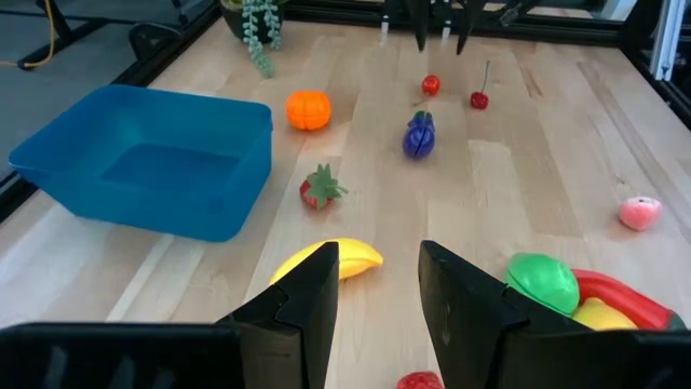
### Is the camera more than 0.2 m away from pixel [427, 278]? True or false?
false

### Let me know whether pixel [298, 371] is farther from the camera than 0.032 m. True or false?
true

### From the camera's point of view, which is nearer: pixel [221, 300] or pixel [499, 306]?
pixel [499, 306]

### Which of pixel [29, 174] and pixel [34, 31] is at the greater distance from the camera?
pixel [34, 31]

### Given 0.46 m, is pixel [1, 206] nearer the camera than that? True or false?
true

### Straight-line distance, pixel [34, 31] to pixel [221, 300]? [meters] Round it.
3.28

